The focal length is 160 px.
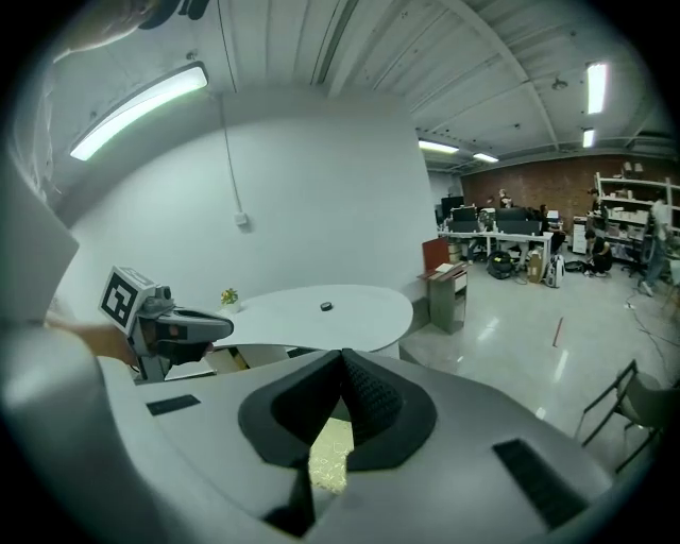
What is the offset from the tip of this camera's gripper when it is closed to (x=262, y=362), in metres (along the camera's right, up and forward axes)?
(-0.419, -0.427, 0.640)

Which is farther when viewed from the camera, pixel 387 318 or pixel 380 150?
pixel 380 150

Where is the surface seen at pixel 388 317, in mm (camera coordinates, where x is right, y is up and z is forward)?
(148, -142, 500)

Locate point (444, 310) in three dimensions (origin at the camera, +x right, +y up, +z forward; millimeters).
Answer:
(1112, -409, 1561)

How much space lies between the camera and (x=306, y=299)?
2.715 feet

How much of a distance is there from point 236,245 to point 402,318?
4.126 feet

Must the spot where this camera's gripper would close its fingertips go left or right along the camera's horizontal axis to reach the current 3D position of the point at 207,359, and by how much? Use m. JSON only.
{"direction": "left", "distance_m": 0.649}

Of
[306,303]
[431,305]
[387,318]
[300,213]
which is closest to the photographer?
[387,318]

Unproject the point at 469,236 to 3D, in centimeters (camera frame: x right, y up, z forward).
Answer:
(270.3, 78.9, 287.9)

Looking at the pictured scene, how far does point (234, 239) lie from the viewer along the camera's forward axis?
1108mm

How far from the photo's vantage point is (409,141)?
56.02 inches

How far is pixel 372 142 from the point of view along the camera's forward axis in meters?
1.30

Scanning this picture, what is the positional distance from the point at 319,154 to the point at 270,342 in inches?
56.18

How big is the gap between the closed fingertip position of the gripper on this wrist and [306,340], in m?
0.42

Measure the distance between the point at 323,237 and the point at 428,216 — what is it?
48.81 inches

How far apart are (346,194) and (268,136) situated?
845 millimetres

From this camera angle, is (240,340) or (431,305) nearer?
(240,340)

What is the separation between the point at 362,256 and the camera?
1480 millimetres

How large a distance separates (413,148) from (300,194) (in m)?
1.40

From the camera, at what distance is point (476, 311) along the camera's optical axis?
5.540 feet

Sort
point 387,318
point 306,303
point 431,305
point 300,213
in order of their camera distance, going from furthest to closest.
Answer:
point 431,305 → point 300,213 → point 306,303 → point 387,318

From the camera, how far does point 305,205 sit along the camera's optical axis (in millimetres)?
1238

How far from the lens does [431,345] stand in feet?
4.84

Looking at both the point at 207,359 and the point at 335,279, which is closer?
the point at 207,359

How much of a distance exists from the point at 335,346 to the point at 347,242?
1100 millimetres

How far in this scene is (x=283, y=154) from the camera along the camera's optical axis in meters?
1.09

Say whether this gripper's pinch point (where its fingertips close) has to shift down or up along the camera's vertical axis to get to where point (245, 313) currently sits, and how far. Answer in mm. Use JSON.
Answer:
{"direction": "down", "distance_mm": 174}
